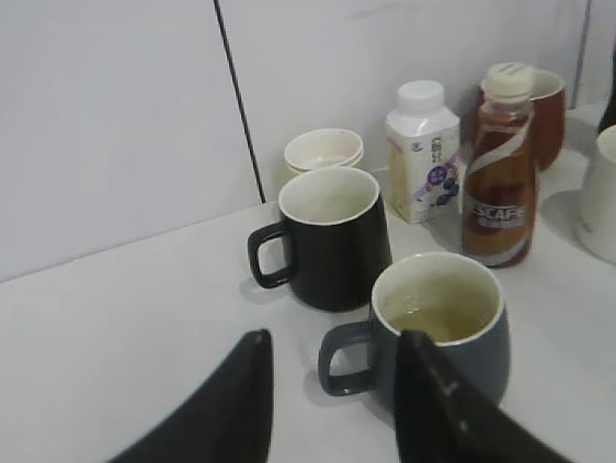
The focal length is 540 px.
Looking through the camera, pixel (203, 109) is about 0.502 meters away.
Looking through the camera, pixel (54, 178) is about 0.489 meters away.
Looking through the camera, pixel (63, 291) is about 0.505 meters away.
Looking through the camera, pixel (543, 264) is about 0.444 meters away.
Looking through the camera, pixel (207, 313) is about 0.454 meters away.
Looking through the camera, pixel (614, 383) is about 0.347 meters away.
